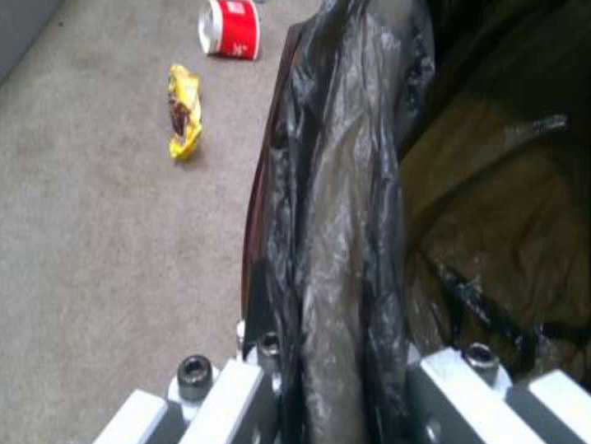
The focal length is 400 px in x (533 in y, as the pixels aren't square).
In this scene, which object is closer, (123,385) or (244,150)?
(123,385)

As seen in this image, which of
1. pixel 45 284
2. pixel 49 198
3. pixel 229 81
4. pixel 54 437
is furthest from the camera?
pixel 229 81

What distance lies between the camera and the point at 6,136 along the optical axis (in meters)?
0.638

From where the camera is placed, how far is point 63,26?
0.862 metres

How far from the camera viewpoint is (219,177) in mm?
651

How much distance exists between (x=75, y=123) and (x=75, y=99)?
0.059 metres

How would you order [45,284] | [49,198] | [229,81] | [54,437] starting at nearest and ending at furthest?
1. [54,437]
2. [45,284]
3. [49,198]
4. [229,81]

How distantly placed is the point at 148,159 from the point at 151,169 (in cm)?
2.2

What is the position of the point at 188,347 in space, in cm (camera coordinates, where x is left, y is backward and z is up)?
(12.7, -46.9, -11.1)

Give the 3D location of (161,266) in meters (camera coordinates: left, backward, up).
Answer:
(0.180, -0.532, -0.045)

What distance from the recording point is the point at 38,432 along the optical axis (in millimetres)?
387

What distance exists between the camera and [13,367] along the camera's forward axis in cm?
42.0

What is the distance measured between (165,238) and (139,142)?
184 mm

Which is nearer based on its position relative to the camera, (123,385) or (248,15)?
(123,385)

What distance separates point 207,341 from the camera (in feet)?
1.563

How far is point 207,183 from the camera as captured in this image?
2.098ft

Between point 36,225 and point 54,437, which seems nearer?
point 54,437

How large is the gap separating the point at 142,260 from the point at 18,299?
149 millimetres

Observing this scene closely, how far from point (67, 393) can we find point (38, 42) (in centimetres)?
64.8

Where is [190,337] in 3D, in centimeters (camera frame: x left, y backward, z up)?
(12.7, -47.7, -10.4)

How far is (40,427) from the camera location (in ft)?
1.276

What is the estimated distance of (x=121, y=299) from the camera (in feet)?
1.618

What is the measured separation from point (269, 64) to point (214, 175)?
0.314 m
